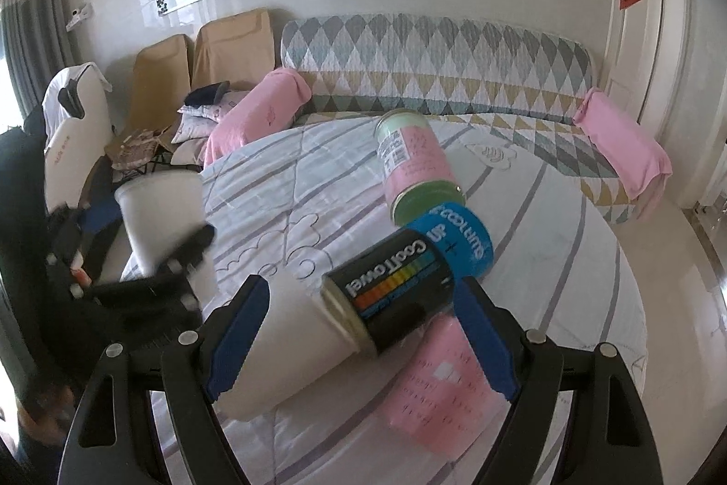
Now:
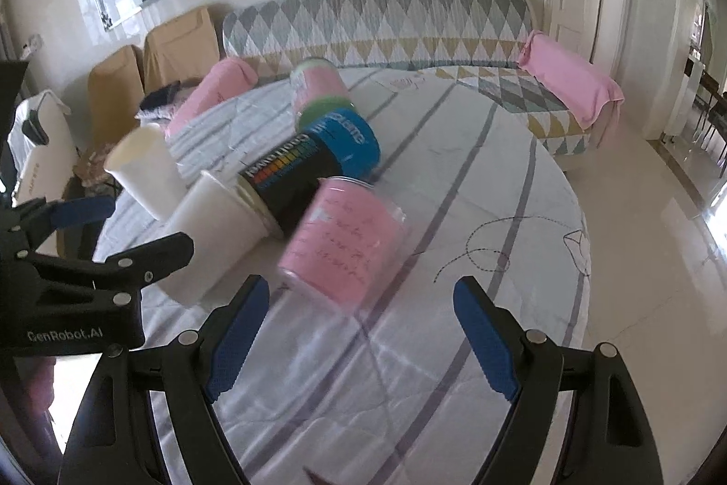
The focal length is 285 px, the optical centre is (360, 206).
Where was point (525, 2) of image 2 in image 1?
[588, 56]
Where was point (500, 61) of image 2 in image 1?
[557, 115]
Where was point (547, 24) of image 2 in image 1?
[604, 80]
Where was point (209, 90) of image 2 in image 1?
[260, 101]
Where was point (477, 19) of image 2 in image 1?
[540, 69]
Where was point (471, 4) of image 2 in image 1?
[537, 52]
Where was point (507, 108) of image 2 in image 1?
[561, 169]
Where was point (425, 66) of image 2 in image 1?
[484, 110]
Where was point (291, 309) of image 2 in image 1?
[375, 437]
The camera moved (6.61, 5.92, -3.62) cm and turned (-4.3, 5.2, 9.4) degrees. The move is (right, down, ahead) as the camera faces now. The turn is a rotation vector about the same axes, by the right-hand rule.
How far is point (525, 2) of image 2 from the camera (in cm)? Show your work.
Match in image 1: (588, 56)
Lens distortion: too large to triangulate
Estimated depth ≈ 103.1 cm
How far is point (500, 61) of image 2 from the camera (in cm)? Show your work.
Match in image 1: (557, 115)
Lens distortion: too large to triangulate
Estimated depth ≈ 119.1 cm
